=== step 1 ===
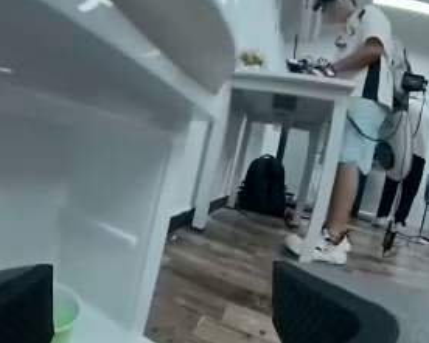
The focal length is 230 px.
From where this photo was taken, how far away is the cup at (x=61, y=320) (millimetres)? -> ~214 millimeters
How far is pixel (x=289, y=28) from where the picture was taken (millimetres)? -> ~3655 millimeters
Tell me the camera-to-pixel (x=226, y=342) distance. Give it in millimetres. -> ~425 millimeters
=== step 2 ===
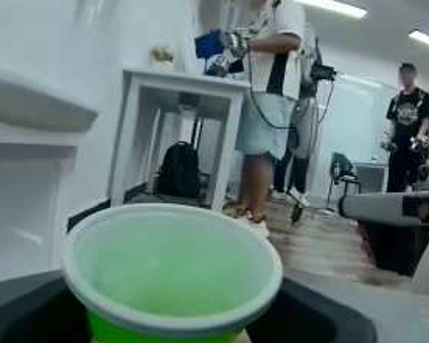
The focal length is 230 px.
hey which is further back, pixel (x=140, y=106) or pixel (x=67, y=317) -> pixel (x=140, y=106)
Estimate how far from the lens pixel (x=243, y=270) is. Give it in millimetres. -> ~87 millimeters
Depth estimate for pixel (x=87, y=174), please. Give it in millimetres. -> ~866 millimeters
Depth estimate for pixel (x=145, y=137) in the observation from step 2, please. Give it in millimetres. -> ~1617 millimeters
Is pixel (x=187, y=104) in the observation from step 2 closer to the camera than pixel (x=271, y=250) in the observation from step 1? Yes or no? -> no
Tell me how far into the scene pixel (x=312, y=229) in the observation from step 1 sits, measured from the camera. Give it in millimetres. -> ~940 millimeters
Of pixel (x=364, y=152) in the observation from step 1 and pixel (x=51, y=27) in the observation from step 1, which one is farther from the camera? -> pixel (x=364, y=152) in the observation from step 1
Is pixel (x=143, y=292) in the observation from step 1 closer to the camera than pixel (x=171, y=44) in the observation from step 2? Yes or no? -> yes
